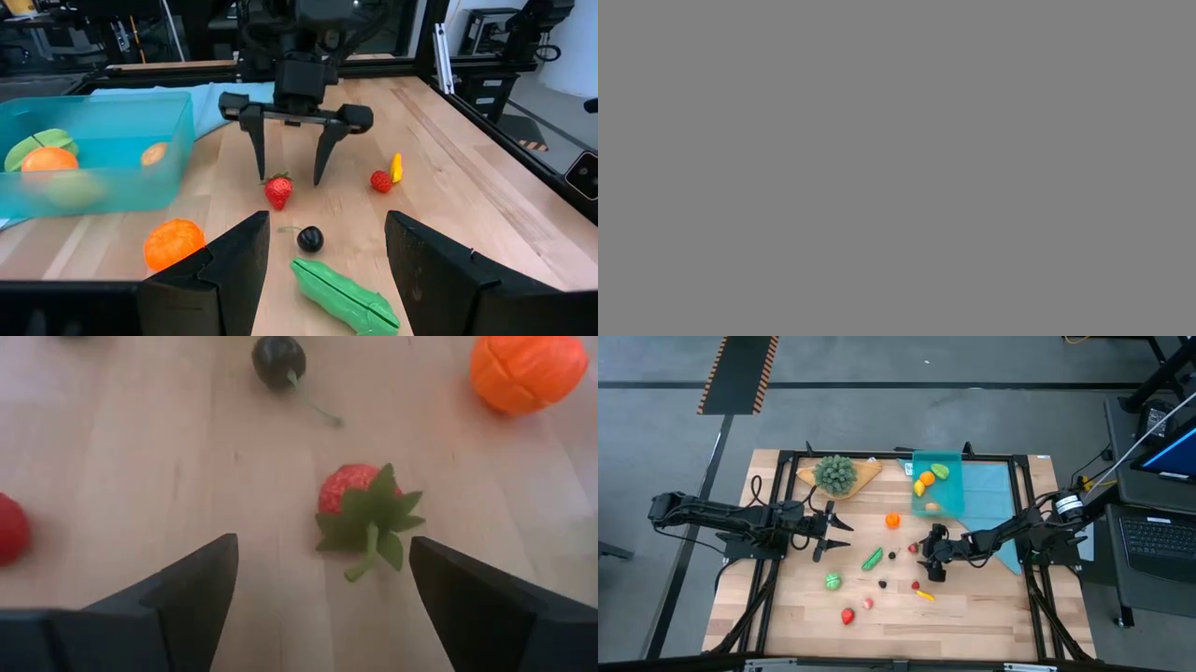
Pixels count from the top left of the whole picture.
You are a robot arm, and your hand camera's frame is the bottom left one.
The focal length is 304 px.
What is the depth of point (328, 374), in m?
0.16
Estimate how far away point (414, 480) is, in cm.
14.4
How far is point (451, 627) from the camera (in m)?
0.08
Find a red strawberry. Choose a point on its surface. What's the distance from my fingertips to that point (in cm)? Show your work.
Where the fingertips would meet: pixel (327, 552), depth ≈ 10.9 cm
Red strawberry: pixel (360, 496), depth ≈ 9.7 cm
Forward = object depth − fingertip depth = 9.7 − 10.9 = -1.2 cm
Right of the fingertips ≈ 0.9 cm
Down from the fingertips ≈ -2.0 cm
Straight-line distance = √(forward² + right² + down²) = √((-1.2)² + 0.9² + (-2.0)²) = 2.5 cm
